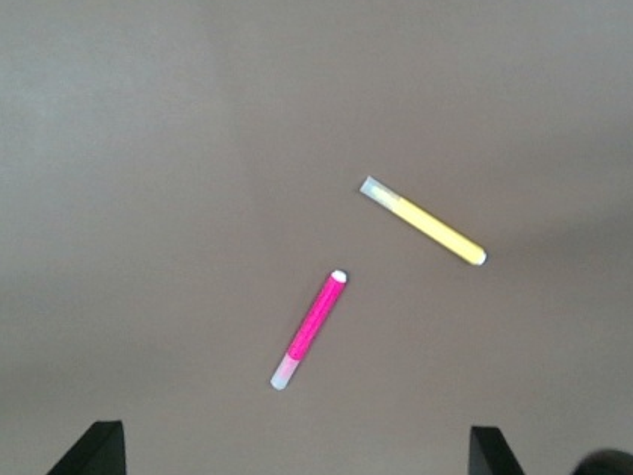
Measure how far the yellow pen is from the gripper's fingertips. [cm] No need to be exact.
39

